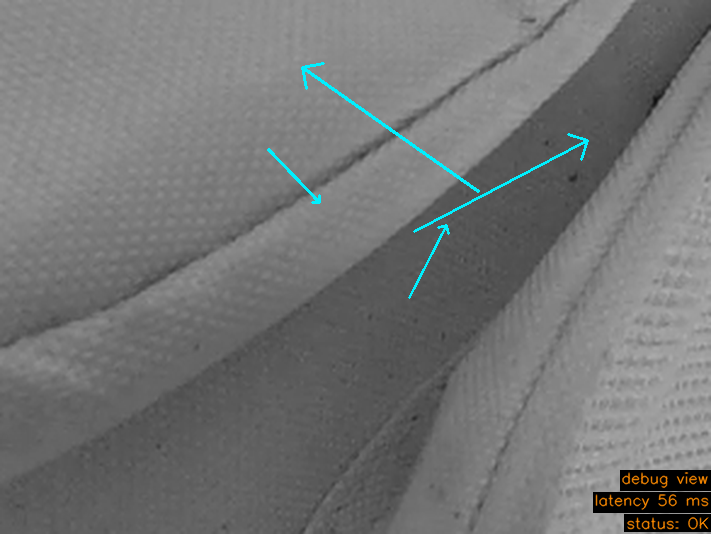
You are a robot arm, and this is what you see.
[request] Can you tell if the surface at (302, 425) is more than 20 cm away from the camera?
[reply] Nope
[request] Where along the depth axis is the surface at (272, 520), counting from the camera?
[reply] 9.9 cm
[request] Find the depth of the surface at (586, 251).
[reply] 9.3 cm
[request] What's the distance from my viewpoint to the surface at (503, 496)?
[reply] 7.8 cm
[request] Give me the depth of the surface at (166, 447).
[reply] 9.4 cm
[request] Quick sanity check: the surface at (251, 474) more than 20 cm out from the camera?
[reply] Nope
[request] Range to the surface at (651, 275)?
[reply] 9.5 cm
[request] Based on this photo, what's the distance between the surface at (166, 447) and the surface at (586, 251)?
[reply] 4.5 cm
